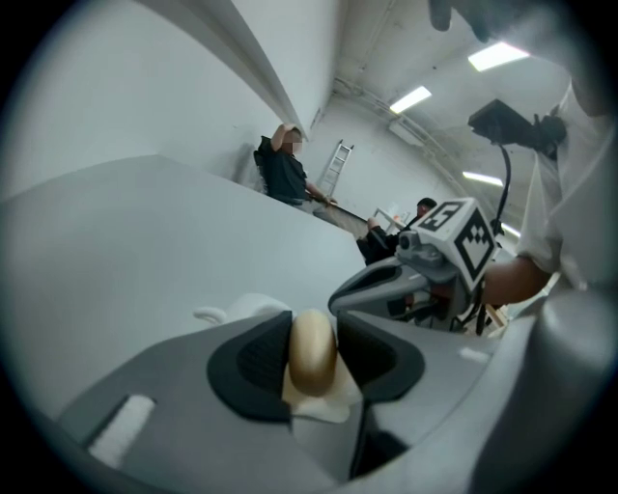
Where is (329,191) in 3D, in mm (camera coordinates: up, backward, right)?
(1381, -3788, 540)

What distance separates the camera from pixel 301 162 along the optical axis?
138.22 inches

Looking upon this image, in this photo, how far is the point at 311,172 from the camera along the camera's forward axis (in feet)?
11.844

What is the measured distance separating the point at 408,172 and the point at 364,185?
143.7 cm

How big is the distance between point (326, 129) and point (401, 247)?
4157mm

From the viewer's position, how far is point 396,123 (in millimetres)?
2552

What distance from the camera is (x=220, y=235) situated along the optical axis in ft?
0.794

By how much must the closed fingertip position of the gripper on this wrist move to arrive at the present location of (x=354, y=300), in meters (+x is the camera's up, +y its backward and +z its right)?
(-0.003, -0.021, 0.035)

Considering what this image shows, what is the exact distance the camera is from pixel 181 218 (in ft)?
0.727

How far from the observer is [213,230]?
0.802 ft

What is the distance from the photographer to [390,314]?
119 millimetres

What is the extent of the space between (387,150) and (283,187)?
12.581 ft

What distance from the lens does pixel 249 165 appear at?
1313 mm

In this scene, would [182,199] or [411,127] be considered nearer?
[182,199]

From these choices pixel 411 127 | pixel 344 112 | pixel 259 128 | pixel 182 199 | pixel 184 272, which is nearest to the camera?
pixel 184 272

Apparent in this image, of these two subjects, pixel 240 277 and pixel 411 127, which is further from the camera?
pixel 411 127

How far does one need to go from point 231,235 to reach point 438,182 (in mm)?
5599

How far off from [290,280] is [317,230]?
0.753ft

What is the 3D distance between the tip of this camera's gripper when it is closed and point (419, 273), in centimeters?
10.1

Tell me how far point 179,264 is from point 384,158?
14.882 ft

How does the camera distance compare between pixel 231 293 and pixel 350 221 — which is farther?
pixel 350 221

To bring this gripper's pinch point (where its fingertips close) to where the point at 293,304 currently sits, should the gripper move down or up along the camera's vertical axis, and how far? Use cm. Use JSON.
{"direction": "down", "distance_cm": 3.8}

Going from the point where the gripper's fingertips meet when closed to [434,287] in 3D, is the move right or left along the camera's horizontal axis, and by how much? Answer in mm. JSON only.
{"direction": "right", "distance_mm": 103}

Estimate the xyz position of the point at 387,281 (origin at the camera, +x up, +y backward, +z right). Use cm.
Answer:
(-4.0, -13.5, 7.9)

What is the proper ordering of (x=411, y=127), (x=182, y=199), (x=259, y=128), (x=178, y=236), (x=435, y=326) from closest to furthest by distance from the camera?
(x=435, y=326)
(x=178, y=236)
(x=182, y=199)
(x=259, y=128)
(x=411, y=127)

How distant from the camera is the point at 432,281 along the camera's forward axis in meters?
0.101

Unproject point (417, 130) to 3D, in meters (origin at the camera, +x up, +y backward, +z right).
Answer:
(2.709, -2.511, 2.605)
